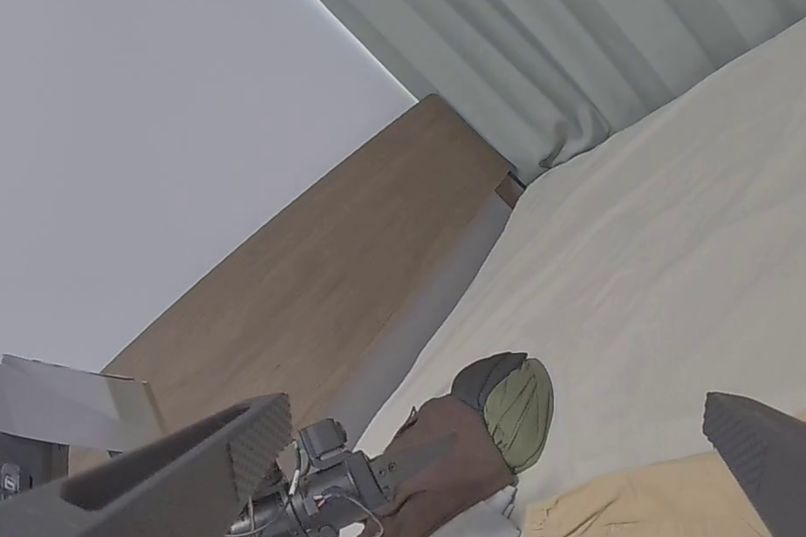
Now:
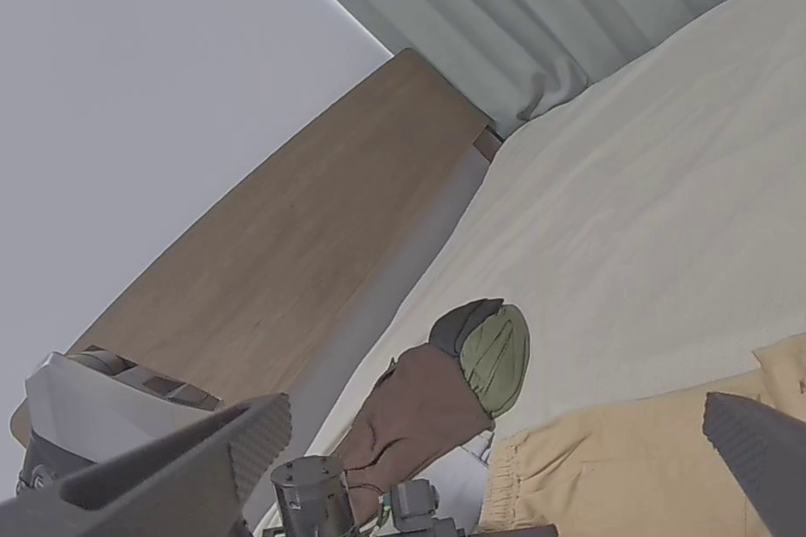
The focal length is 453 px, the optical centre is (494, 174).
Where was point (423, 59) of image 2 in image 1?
[447, 105]
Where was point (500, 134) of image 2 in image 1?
[522, 181]
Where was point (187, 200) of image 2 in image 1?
[212, 239]
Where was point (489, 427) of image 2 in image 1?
[512, 482]
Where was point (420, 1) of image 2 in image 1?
[444, 48]
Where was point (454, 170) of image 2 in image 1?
[476, 216]
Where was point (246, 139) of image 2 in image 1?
[271, 181]
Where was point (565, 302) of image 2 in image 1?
[589, 359]
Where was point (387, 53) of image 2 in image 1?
[412, 98]
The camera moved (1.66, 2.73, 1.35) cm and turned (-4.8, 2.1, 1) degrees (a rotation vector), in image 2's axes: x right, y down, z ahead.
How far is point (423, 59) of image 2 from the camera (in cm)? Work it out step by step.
Same point in image 1: (447, 105)
Lens distortion: small
With the camera's turn undone = (447, 105) rotated by (4.8, -2.1, -1) degrees = (428, 66)
Shift in y = 66 - 59 = 7 px, too small to triangulate
Depth: about 152.1 cm
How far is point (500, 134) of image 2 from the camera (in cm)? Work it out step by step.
Same point in image 1: (522, 181)
Lens distortion: small
With the camera's turn undone = (522, 181) rotated by (4.8, -2.1, -1) degrees = (505, 143)
Shift in y = 143 - 134 = 9 px, too small to triangulate
Depth: about 157.8 cm
